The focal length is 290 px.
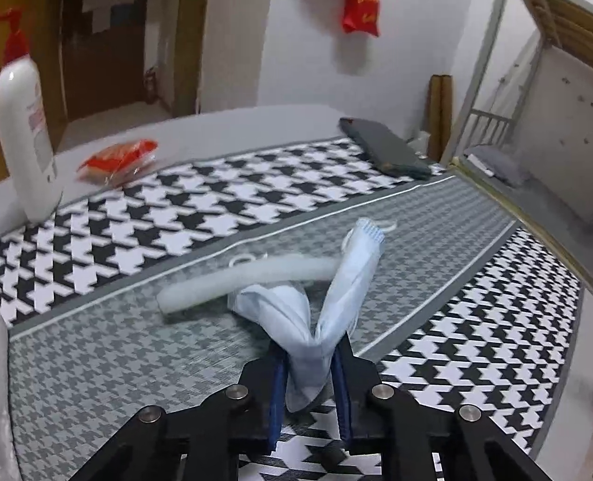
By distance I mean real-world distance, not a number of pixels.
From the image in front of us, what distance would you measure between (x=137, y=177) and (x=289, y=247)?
169 mm

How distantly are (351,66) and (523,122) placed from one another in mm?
1304

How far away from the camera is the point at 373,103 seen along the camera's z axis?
1.580 metres

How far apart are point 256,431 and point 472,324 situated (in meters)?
0.168

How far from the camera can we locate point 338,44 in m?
1.183

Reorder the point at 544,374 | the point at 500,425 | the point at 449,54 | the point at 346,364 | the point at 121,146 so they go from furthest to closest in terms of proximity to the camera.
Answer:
the point at 449,54, the point at 121,146, the point at 544,374, the point at 500,425, the point at 346,364

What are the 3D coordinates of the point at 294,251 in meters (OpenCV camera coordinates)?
(-0.002, 0.007, 0.197)

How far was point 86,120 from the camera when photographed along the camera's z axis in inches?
97.42

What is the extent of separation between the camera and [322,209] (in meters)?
0.240

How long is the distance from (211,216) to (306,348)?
146mm

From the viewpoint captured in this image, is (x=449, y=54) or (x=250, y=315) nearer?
(x=250, y=315)

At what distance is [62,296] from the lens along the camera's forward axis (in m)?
0.139

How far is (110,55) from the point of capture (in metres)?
2.285

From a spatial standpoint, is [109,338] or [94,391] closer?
[94,391]

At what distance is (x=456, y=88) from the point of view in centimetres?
179.5

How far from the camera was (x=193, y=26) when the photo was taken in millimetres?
1839

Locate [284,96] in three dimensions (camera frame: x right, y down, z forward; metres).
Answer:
(-0.063, -0.686, 1.250)

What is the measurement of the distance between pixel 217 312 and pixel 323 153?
0.237 metres

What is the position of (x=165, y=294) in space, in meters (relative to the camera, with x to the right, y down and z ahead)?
(-0.070, 0.028, 0.141)

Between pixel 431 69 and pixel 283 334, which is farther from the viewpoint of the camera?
pixel 431 69

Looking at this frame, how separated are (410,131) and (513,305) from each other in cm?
211.0

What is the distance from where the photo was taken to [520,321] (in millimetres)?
171

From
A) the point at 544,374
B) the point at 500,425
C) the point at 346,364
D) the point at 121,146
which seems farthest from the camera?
the point at 121,146
